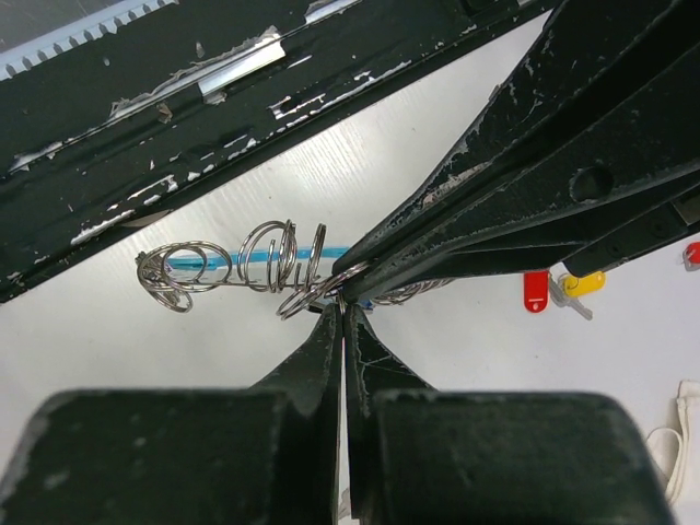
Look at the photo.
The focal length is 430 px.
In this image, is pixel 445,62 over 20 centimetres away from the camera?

Yes.

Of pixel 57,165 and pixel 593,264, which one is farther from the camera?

Pixel 57,165.

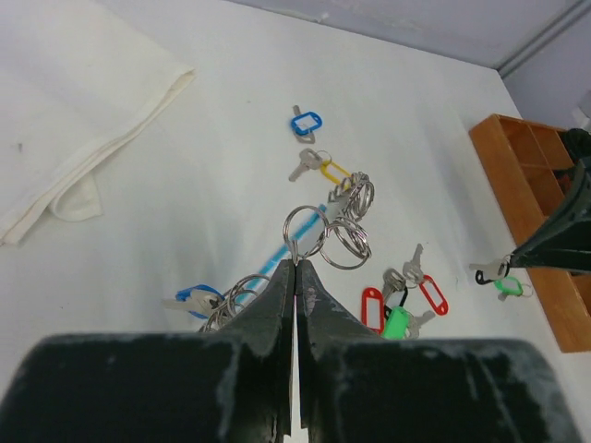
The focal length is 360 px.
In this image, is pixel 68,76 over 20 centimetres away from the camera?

Yes.

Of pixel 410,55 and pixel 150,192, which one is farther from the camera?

Pixel 410,55.

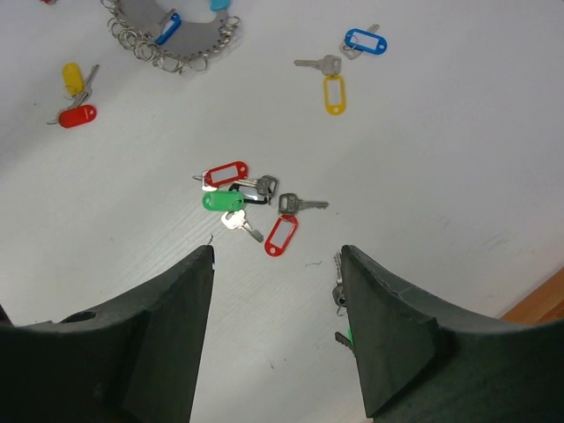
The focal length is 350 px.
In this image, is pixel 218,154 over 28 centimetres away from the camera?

Yes.

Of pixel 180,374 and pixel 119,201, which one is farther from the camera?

Pixel 119,201.

